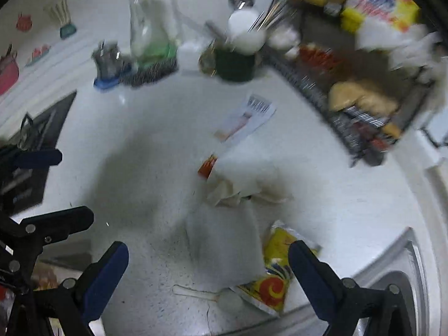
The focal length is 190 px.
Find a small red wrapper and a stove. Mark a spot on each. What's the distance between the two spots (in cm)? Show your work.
Small red wrapper: at (205, 167), depth ≈ 23.5 cm
Stove: at (56, 126), depth ≈ 35.7 cm
Difference across the image ≈ 42.1 cm
Depth difference = 35.7 − 23.5 = 12.2 cm
Distance = √(difference across the image² + depth difference²) = √(42.1² + 12.2²) = 43.8 cm
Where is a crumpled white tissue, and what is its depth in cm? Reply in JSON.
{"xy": [245, 177], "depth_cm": 22.5}
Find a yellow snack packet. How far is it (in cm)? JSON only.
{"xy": [273, 273], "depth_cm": 16.9}
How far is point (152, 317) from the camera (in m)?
0.162
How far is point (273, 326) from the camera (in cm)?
14.4
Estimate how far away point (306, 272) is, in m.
0.079
